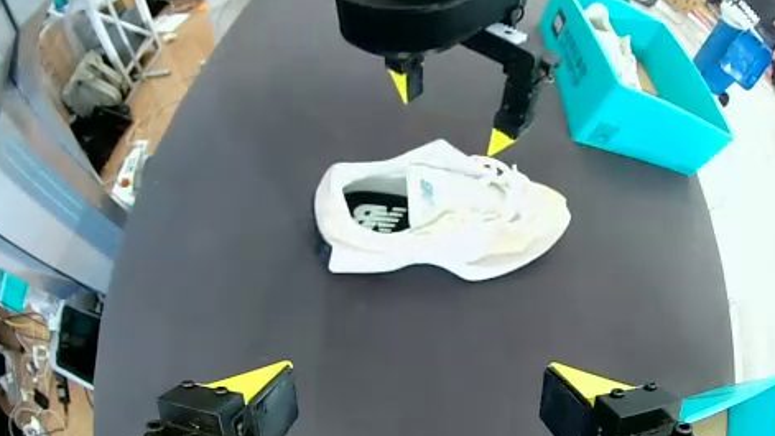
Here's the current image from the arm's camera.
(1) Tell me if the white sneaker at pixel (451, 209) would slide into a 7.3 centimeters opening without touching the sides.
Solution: No
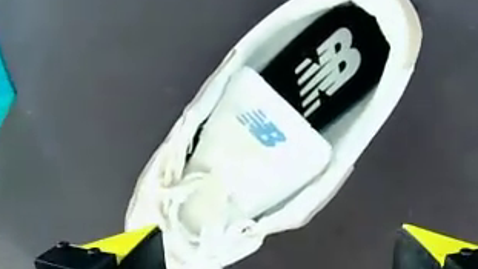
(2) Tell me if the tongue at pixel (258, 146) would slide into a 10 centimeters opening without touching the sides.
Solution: Yes
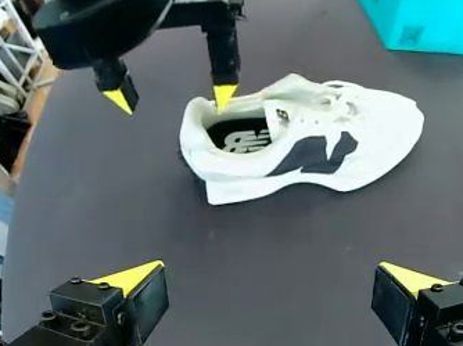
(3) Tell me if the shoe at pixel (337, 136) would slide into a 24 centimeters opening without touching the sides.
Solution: Yes
